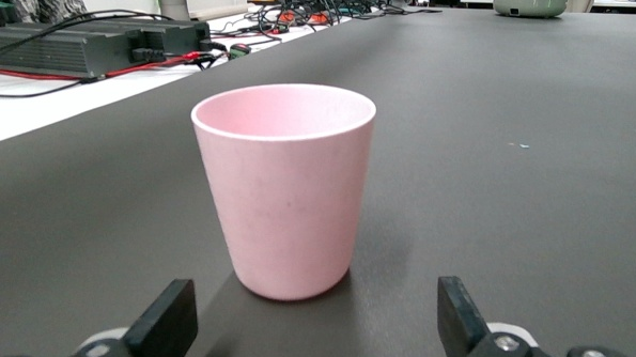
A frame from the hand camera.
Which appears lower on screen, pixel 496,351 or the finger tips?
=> pixel 496,351
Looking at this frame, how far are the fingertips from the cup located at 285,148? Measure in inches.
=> approx 2.7 inches
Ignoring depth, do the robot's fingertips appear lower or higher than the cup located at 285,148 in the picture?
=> lower
